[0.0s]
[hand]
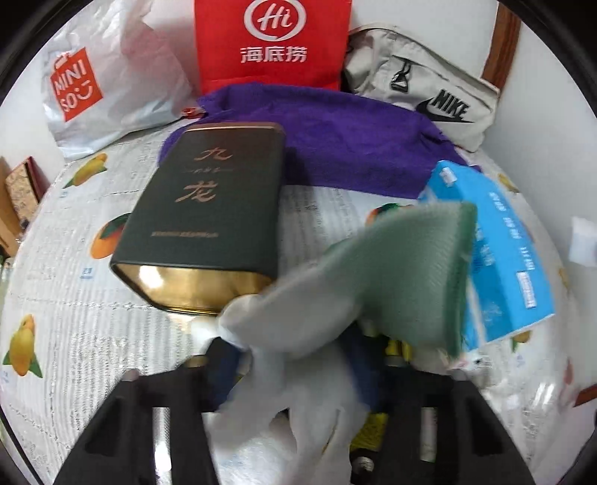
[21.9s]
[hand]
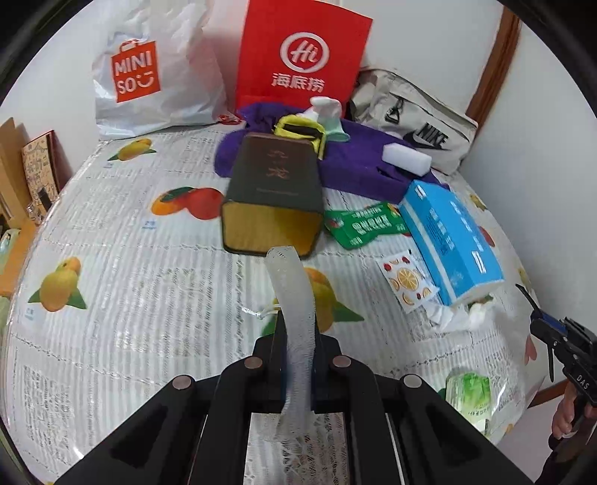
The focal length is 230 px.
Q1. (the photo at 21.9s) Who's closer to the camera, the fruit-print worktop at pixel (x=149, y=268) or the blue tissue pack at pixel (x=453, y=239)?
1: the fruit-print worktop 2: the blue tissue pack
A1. 1

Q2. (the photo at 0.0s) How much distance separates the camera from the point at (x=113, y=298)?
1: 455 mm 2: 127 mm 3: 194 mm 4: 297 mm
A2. 2

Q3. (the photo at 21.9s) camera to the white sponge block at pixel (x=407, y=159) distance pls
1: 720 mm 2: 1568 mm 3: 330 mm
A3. 3

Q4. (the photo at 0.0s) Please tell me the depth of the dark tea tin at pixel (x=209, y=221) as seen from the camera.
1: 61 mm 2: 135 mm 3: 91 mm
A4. 3

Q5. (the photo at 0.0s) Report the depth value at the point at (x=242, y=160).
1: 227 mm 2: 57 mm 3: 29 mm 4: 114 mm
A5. 4

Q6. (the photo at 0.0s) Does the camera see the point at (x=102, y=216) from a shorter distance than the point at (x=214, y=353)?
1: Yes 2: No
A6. 2

